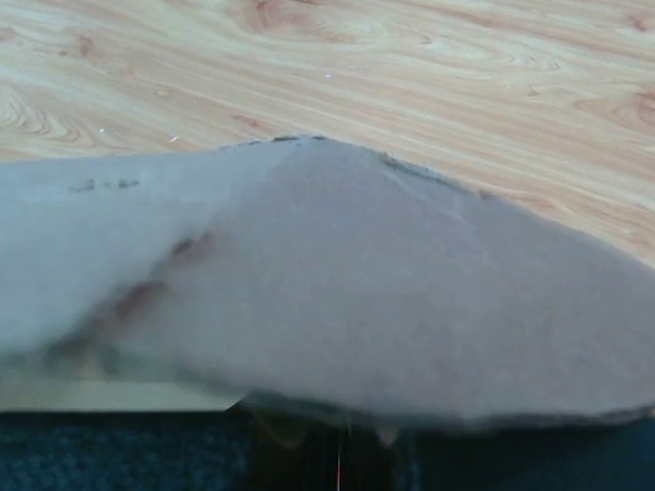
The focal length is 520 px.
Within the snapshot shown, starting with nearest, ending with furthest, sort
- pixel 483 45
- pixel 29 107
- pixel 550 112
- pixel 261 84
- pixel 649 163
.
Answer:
pixel 649 163 < pixel 550 112 < pixel 483 45 < pixel 261 84 < pixel 29 107

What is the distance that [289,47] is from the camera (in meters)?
0.413

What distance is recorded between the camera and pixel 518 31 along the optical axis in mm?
376

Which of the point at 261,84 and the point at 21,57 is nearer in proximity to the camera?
the point at 261,84

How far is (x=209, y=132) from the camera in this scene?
1.292 ft

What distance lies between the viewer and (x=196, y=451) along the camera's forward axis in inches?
1.29

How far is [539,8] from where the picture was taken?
0.381 meters

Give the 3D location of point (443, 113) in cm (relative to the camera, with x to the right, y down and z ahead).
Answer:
(8.2, -9.2, 36.0)

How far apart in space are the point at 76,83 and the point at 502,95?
0.344 m

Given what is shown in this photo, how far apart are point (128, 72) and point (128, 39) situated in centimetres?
3.8

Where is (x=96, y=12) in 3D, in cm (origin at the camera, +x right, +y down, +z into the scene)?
(-20.7, -20.9, 47.4)

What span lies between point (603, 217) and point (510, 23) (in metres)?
0.168

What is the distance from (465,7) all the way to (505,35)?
42mm

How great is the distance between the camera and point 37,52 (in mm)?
468

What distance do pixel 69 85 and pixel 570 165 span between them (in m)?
0.398

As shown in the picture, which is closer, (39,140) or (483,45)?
(483,45)

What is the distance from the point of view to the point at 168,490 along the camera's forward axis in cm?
3.1

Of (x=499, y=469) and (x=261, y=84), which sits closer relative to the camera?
(x=499, y=469)

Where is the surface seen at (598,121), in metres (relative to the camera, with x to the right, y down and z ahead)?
(0.179, -0.082, 0.334)

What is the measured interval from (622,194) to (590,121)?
2.24 inches

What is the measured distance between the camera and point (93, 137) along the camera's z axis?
41.4 cm

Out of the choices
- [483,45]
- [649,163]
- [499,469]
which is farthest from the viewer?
[483,45]

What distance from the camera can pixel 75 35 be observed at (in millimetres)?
467
